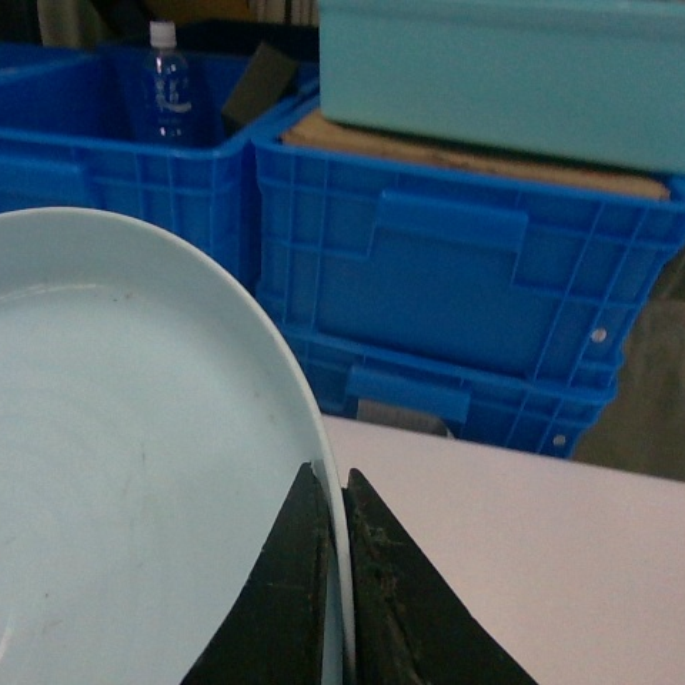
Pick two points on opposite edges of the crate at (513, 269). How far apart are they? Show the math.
True size ≈ 29.0 cm
Opposite edges: (263, 240), (651, 285)
Size in the image = √((651 - 263)² + (285 - 240)²) = 391 px
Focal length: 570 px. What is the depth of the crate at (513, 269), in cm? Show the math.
Distance = focal length · true size / size in the image = 570 · 29.0 / 391 = 42.3 cm
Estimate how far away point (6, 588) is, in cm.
11.7
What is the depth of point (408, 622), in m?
0.066
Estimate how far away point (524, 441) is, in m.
0.496
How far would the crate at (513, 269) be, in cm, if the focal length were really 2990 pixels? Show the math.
Distance = focal length · true size / size in the image = 2990 · 29.0 / 391 = 221.8 cm
